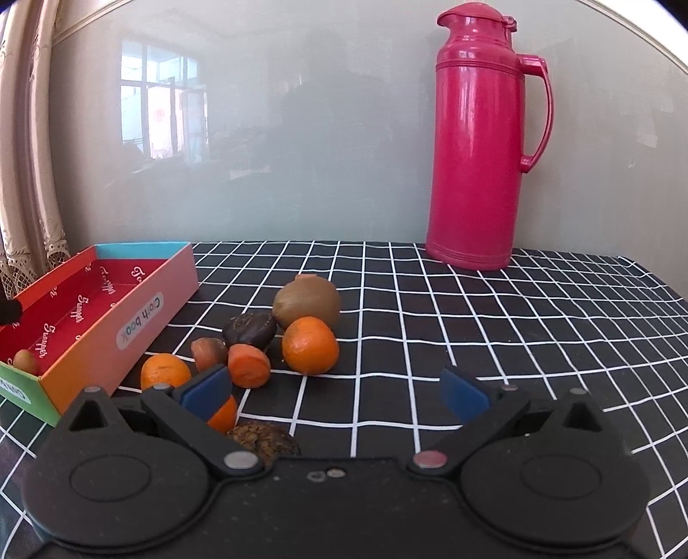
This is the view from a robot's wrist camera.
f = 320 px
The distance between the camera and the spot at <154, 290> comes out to 26.0 centimeters.
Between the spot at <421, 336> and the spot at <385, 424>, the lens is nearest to the spot at <385, 424>.
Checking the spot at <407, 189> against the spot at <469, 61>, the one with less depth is the spot at <469, 61>.
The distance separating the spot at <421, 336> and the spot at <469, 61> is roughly 34.3 centimeters.
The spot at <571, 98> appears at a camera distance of 37.3 centimeters.
